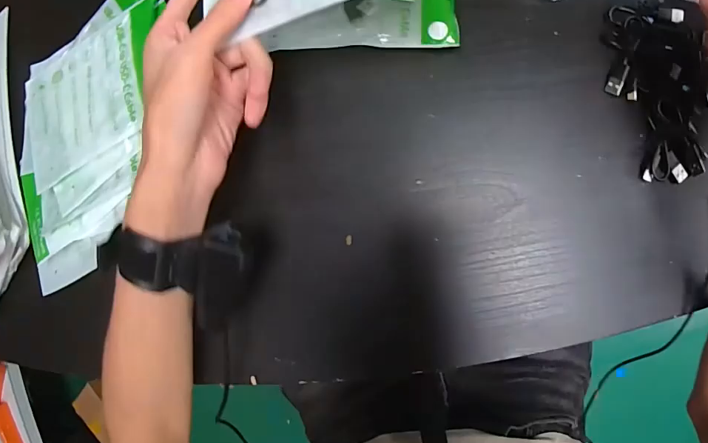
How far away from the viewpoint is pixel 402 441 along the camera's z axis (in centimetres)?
43.1

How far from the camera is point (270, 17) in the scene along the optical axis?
0.826ft

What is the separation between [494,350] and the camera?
334 millimetres

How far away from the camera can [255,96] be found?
0.835 ft

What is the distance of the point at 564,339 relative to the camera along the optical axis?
320mm

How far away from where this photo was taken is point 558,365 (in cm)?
46.2

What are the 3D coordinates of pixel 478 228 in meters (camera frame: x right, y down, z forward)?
(0.092, 0.005, 0.330)

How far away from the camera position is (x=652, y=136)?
306 mm

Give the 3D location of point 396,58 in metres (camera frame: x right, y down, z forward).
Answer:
(0.030, -0.127, 0.342)

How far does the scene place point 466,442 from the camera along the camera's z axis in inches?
15.90

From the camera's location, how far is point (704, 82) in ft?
0.961

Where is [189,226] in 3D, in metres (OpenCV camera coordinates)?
(-0.102, 0.005, 0.269)
